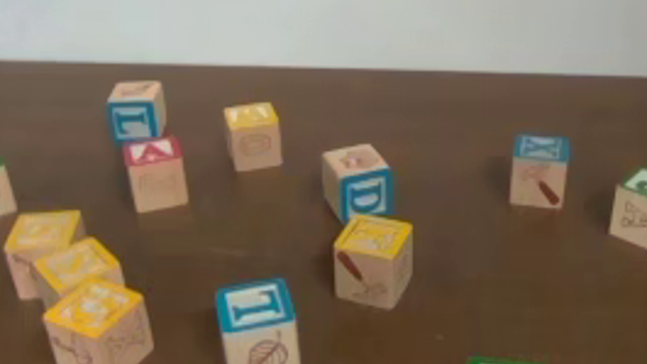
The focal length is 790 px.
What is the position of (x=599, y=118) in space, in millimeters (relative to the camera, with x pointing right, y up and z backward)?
(197, 45, -552)

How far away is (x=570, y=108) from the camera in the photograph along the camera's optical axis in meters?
0.569

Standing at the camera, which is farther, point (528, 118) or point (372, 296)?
point (528, 118)

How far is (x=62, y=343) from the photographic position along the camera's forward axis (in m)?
0.347

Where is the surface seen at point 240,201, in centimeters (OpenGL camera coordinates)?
(-4.8, -1.1, -47.5)

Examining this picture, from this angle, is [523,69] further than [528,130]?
Yes

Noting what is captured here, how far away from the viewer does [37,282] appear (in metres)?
0.378

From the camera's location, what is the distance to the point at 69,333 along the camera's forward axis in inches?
13.42

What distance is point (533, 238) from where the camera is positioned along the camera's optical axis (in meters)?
0.429

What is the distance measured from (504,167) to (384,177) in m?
0.098

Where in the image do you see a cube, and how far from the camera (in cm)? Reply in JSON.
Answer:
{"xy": [155, 172], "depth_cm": 46.2}

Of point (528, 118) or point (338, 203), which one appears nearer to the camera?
point (338, 203)

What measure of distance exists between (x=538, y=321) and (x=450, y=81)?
284 mm

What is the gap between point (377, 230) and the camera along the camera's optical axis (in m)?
0.384

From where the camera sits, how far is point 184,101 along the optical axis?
1.969 feet

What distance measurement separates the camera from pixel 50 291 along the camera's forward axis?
371 millimetres

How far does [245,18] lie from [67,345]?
355mm

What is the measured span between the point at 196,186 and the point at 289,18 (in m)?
0.199
